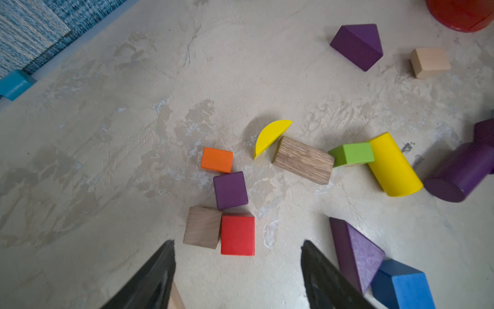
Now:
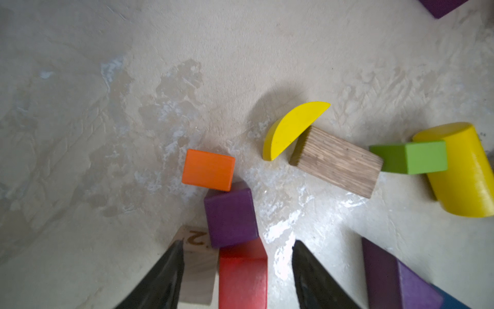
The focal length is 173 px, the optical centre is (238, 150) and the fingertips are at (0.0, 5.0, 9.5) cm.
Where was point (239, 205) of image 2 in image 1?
[236, 181]
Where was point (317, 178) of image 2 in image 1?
[292, 173]
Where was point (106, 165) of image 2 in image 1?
[151, 163]
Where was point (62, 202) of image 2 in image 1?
[120, 187]
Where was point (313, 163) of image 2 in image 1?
[285, 159]
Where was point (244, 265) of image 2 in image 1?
[239, 221]
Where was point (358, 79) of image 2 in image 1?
[316, 108]
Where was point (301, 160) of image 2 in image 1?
[277, 157]
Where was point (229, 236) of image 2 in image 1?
[229, 201]
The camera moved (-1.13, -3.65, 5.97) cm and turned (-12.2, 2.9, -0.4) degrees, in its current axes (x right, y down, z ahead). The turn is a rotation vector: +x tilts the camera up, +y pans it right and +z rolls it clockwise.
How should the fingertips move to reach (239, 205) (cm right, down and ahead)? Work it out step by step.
In image 1: (236, 181)
Lens distortion: small
With the camera's turn undone = (236, 181) rotated by (12.2, -2.9, 0.4) degrees = (227, 144)
Parallax in y = 144 − 205 = -61 px
Pixels from centre = 144 − 150 = -6 px
Depth = (focal length × move down − pixels from centre × move ahead) ÷ parallax = (173 × (-3.65) − (-6) × 5.97) ÷ (-61) = (-631.45 − (-35.82)) ÷ (-61) = -595.63 ÷ (-61) = 9.8 cm
Right of the camera ≈ 0.0 cm
Down from the camera ≈ 2.9 cm
Offset = (right, down, depth) − fingertips = (0.0, 2.9, 9.8) − (0.0, 5.0, 9.5) = (0.0, -2.1, 0.3) cm
Between the fingers? maybe
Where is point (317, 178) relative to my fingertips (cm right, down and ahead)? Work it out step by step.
In image 1: (292, 173)
Lens distortion: small
With the camera's turn undone = (292, 173) rotated by (12.2, -2.9, 0.4) degrees = (282, 136)
Parallax in y = 136 − 178 = -42 px
Pixels from centre = 136 − 150 = -14 px
Depth = (focal length × move down − pixels from centre × move ahead) ÷ parallax = (173 × (-3.65) − (-14) × 5.97) ÷ (-42) = (-631.45 − (-83.58)) ÷ (-42) = -547.87 ÷ (-42) = 13.0 cm
Right of the camera = (x − centre x) × depth ÷ focal length = (317 − 238) × 13.0 ÷ 173 = 5.9 cm
Down from the camera = (y − centre y) × depth ÷ focal length = (178 − 150) × 13.0 ÷ 173 = 2.1 cm
Offset = (right, down, depth) − fingertips = (5.9, 2.1, 13.0) − (0.0, 5.0, 9.5) = (5.9, -2.9, 3.5) cm
Between the fingers? no
